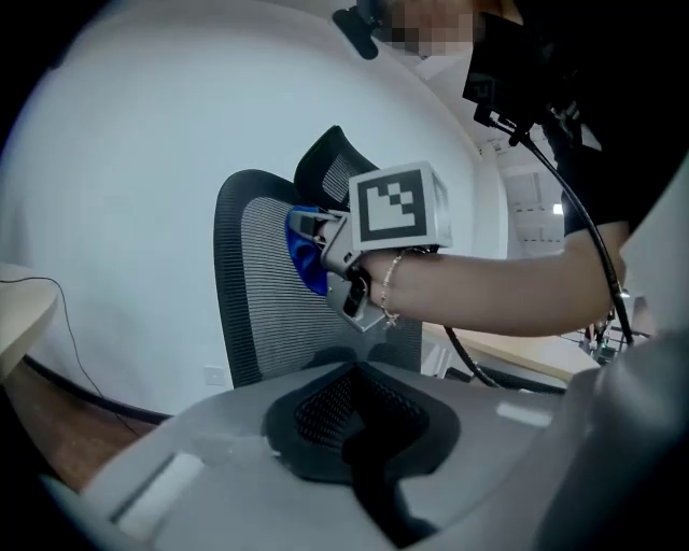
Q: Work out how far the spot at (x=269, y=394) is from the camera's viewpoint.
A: 6.3 centimetres
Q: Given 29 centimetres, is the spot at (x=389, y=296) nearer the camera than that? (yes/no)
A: yes
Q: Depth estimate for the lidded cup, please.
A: no lidded cup visible
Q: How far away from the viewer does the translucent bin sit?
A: not in this picture
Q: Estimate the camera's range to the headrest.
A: 24.3 centimetres
